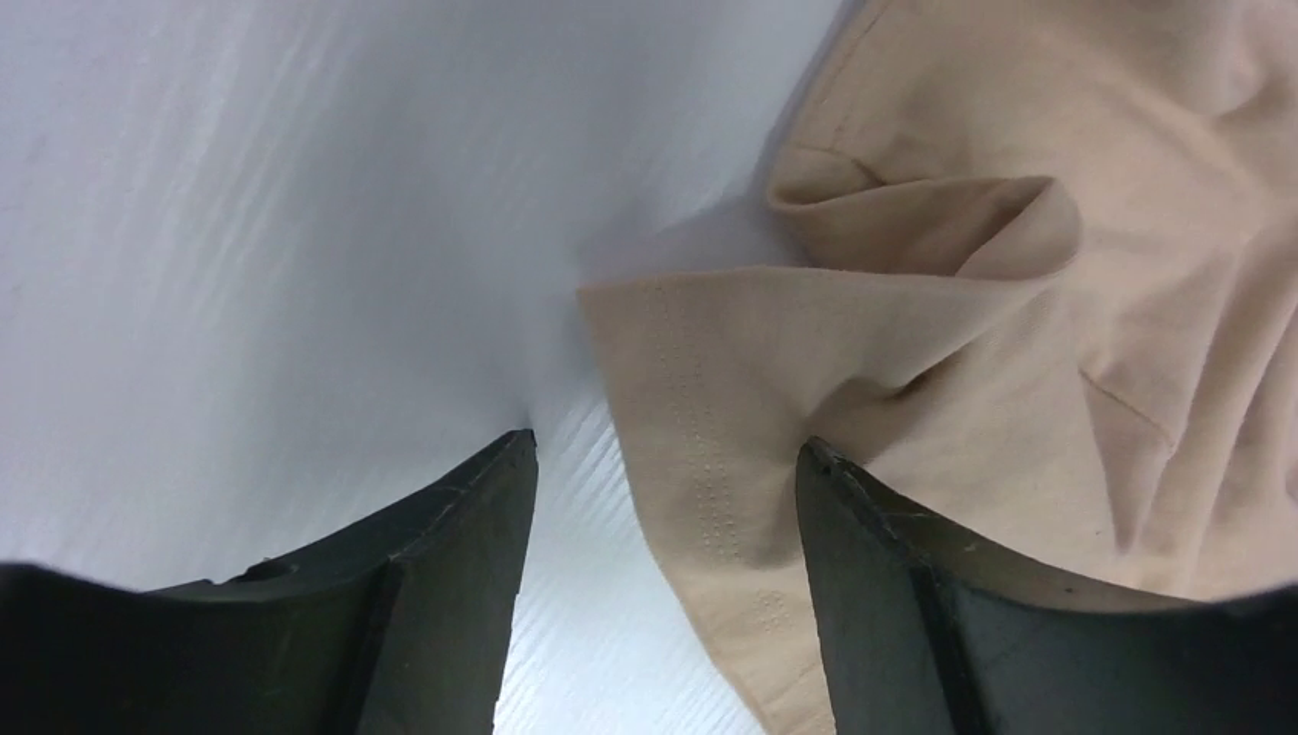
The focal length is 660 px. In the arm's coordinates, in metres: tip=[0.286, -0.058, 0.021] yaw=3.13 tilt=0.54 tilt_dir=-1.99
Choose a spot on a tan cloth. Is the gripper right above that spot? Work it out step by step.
Tan cloth: at (1033, 356)
Where the gripper would land: (660, 453)
Error right in the picture ≈ 0.076 m
Error up in the picture ≈ 0.025 m
Picture right, in the arm's axes = (cos(yaw), sin(yaw)) = (cos(3.13), sin(3.13)) = (-1.000, 0.012)
Picture up, in the arm's axes = (-sin(yaw), cos(yaw)) = (-0.012, -1.000)
Move = error right × picture right + error up × picture up = 0.076 × (-1.000, 0.012) + 0.025 × (-0.012, -1.000) = (-0.076, -0.024) m
Target = tip + move = (0.286, -0.058) + (-0.076, -0.024) = (0.210, -0.082) m
Distance to move = √((-0.076)² + (-0.024)²) = 0.080 m
Lined up (within 0.02 m)? 0.080 ≥ 0.02, so no
